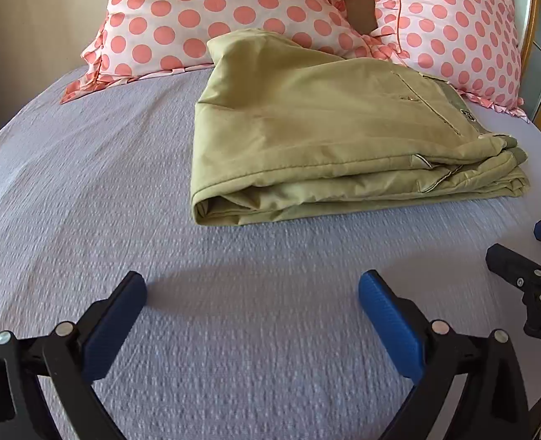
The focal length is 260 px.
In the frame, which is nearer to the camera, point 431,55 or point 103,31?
point 103,31

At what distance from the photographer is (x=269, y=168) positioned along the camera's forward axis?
0.382 ft

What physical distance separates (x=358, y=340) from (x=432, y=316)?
0.145 ft

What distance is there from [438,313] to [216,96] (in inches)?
8.10

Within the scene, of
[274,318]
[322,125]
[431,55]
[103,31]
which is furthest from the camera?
[431,55]

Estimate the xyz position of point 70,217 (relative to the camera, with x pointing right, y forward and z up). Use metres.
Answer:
(-0.127, 0.127, -0.001)

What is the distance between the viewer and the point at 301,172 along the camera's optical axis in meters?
0.116

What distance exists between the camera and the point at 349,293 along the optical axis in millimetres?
114

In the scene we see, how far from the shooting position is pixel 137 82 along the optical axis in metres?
0.255

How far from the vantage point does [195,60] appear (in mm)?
268

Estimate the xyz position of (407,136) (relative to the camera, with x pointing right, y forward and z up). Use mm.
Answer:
(91, 145, 53)

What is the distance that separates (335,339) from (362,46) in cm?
39.2

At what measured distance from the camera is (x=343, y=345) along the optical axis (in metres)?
0.099

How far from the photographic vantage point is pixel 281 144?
12.7 centimetres

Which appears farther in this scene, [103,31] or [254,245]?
[103,31]

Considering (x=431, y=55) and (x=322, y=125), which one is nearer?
(x=322, y=125)

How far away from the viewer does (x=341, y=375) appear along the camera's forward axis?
0.090m

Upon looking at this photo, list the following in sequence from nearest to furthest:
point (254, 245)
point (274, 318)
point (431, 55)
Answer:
1. point (274, 318)
2. point (254, 245)
3. point (431, 55)

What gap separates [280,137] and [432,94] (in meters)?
0.233

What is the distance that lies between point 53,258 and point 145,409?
0.324 feet

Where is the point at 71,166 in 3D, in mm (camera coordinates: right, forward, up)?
(-160, 157, 41)

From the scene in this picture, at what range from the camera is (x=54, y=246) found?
11.3 cm

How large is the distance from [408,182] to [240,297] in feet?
0.344
